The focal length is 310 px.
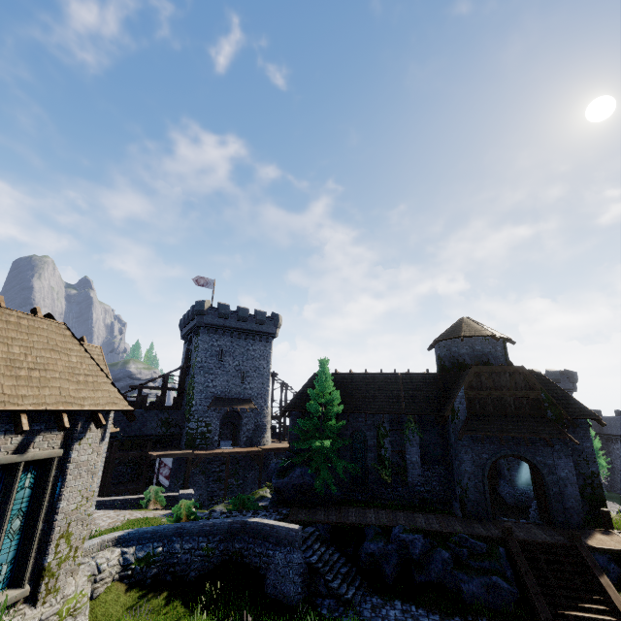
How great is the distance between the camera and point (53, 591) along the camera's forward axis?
9.76m

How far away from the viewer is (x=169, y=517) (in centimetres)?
1714

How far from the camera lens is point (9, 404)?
8664 millimetres

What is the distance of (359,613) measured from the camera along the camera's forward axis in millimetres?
12938

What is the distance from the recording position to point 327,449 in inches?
843

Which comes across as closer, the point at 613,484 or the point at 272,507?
the point at 272,507

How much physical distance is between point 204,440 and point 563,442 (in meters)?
32.7

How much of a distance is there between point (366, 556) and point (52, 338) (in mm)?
17185

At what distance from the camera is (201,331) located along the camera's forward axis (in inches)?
1503

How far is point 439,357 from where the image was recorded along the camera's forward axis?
26344 mm

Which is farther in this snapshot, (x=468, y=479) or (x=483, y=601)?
(x=468, y=479)

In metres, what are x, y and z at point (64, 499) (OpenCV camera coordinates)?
(-8.09, 6.21, 10.21)

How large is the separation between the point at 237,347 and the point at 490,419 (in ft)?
95.9

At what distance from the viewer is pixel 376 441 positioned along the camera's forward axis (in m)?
23.4

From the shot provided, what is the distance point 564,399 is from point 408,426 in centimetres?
1093

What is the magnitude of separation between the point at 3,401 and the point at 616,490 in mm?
69969

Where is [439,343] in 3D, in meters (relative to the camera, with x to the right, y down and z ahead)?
(10.99, 2.78, 26.53)

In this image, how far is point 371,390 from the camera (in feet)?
83.1

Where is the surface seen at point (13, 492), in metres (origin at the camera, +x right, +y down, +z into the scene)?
(-8.54, 5.22, 8.91)

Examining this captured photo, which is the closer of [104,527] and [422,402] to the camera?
[104,527]

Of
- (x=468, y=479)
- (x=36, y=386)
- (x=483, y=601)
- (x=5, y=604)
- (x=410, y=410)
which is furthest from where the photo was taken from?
(x=410, y=410)

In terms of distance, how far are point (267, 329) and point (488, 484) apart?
2997 centimetres

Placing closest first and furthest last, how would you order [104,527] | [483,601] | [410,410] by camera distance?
[483,601] < [104,527] < [410,410]
